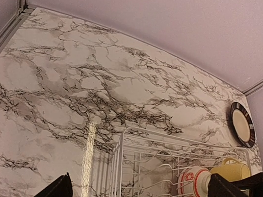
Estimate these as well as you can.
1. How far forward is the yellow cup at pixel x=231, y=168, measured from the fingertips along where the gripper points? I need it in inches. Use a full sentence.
Depth-wise, along the approach, the yellow cup at pixel x=231, y=168 lies in front of the fingers by 7 in.
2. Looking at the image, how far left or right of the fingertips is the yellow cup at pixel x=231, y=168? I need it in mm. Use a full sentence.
The sideways correction needed to align the end effector with the yellow cup at pixel x=231, y=168 is 239 mm right.
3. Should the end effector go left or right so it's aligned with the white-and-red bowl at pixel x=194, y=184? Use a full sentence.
Relative to the end effector, the white-and-red bowl at pixel x=194, y=184 falls on the right.
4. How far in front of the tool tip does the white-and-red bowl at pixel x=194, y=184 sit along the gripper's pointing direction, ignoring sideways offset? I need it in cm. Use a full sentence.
Counting only the direction the gripper points, the white-and-red bowl at pixel x=194, y=184 is ahead of the jaw tips by 16 cm.
